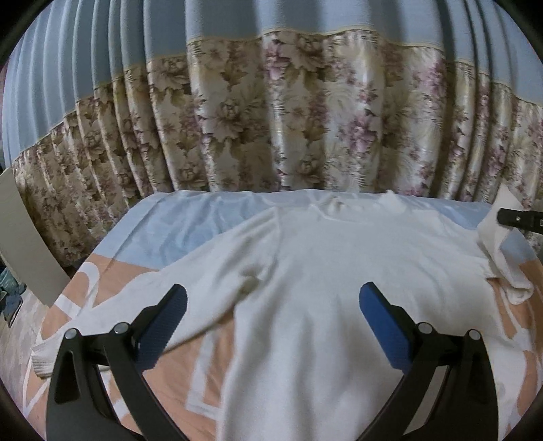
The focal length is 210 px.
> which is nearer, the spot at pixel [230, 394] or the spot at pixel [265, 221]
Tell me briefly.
The spot at pixel [230, 394], it seems.
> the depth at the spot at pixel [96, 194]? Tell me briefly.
It's about 0.805 metres away.
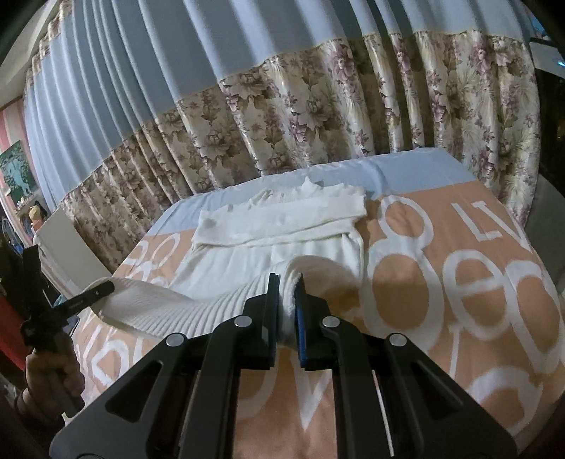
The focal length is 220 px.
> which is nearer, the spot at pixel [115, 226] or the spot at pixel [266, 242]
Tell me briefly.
The spot at pixel [266, 242], it seems.
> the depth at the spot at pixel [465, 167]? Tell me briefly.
It's about 0.400 metres away.
